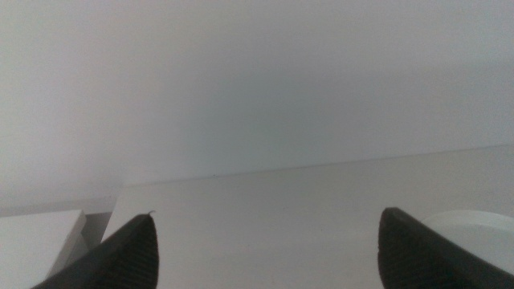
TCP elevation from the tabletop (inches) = 11.8
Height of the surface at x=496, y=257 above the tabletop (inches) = 0.0
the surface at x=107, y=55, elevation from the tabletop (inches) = 9.9
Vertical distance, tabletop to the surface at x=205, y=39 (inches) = 10.3
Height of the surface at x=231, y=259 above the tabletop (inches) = 0.0
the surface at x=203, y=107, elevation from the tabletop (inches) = 5.7
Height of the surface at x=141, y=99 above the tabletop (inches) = 6.8
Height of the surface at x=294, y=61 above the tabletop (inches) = 8.4
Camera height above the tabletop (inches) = 15.1
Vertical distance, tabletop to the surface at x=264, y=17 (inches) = 11.3
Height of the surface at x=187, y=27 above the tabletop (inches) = 11.2
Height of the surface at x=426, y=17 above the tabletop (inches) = 10.4
